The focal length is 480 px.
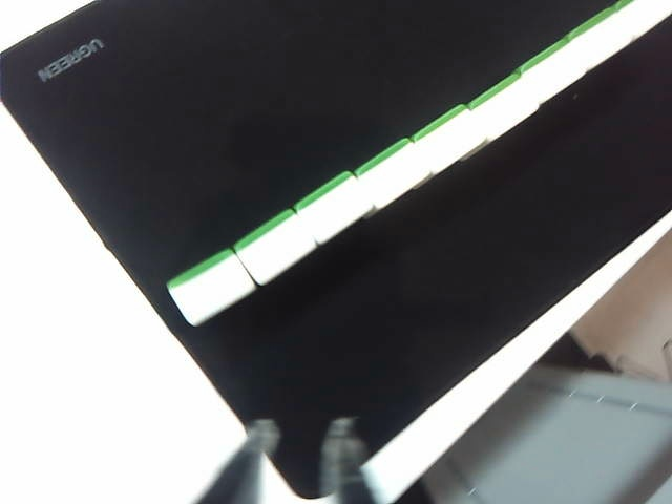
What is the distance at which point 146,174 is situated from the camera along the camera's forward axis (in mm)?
258

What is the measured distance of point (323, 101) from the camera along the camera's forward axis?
10.75 inches

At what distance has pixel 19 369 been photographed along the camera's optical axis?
0.247 metres

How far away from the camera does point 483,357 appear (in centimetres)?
27.4

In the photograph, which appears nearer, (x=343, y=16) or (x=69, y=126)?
(x=69, y=126)

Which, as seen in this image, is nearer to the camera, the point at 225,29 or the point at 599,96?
the point at 225,29

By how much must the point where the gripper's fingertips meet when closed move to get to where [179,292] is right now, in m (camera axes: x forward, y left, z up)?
(0.116, 0.064, 0.021)

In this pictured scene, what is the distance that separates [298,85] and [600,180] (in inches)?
7.43

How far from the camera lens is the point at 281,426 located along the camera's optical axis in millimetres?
258

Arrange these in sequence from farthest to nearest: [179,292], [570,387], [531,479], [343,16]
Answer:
[570,387], [531,479], [343,16], [179,292]

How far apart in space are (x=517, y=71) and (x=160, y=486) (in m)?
0.283

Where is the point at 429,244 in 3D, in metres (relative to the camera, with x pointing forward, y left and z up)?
(0.274, -0.049, 0.005)

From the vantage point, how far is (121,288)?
10.05 inches

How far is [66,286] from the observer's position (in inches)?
9.92

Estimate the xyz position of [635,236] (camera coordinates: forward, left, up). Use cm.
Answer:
(29.0, -17.6, 1.0)

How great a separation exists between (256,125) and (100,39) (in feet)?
0.312

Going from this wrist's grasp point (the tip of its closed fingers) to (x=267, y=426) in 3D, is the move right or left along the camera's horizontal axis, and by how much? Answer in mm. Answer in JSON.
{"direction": "left", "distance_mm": 33}

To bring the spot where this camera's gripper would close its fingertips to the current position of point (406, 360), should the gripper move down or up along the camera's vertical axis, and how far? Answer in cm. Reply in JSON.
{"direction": "down", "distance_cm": 2.3}

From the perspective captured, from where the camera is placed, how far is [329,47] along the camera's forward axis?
0.276m

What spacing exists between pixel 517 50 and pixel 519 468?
1.652 feet

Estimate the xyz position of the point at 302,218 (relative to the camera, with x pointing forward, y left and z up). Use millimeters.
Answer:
(222, 20, 16)

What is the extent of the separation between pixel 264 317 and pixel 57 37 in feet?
0.617

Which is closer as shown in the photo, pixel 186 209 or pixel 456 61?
pixel 186 209

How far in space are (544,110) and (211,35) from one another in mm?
200

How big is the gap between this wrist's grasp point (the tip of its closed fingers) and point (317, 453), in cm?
18.0

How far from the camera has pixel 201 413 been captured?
256 millimetres

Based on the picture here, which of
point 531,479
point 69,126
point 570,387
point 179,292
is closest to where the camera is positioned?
point 179,292
